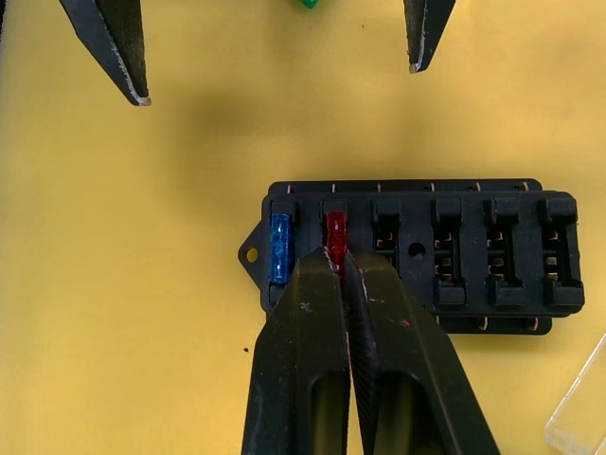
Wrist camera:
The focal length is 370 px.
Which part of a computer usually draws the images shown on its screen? The graphics processor (GPU)
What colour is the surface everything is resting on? The surface is yellow.
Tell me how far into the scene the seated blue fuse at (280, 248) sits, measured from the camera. 4.4 inches
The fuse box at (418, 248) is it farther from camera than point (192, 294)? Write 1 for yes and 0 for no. 0
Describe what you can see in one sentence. Black gripper jaws are at a red fuse in a black fuse box on a yellow surface, with a blue fuse in the slot to its left.
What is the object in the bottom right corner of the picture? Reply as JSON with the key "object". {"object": "clear plastic piece with a rounded corner"}
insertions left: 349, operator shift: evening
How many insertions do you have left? 349 insertions
